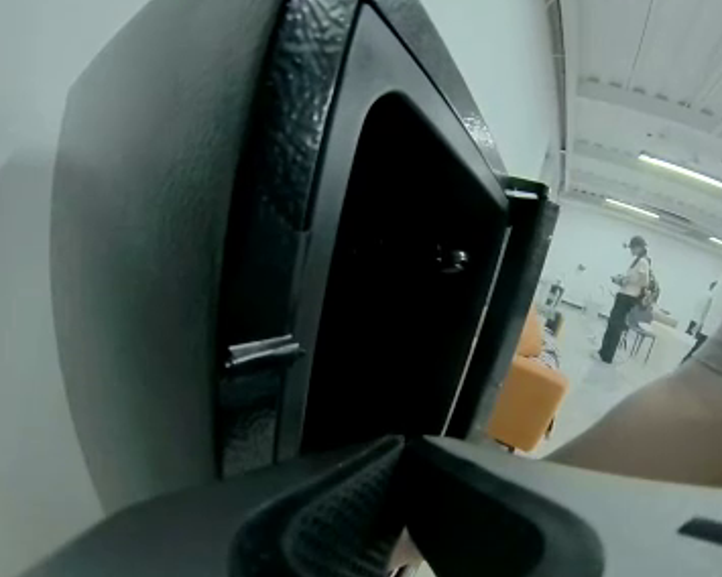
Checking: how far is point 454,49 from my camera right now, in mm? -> It's about 806 millimeters away.
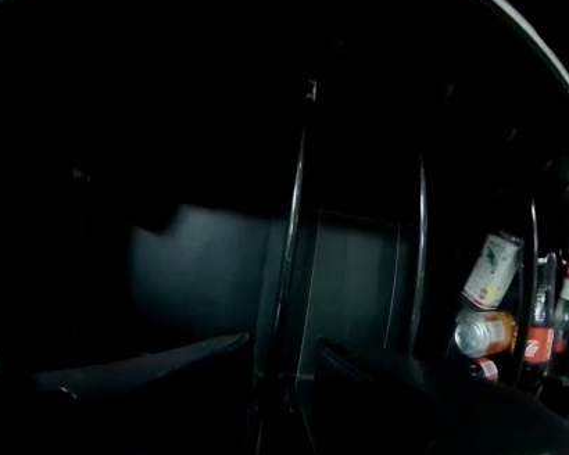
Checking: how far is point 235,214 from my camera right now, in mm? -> It's about 317 millimeters away.
